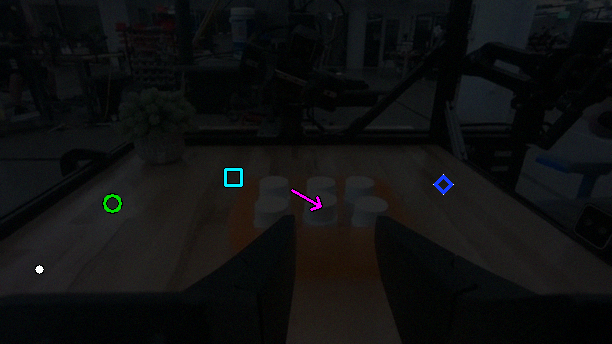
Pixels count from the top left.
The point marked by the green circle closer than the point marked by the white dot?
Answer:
No.
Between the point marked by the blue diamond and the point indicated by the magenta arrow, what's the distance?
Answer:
Approx. 29.9 centimeters.
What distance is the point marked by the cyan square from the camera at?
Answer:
Approx. 57.7 centimeters.
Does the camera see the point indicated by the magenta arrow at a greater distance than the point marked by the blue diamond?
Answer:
No.
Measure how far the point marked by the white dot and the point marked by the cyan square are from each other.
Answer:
Approx. 30.0 centimeters.
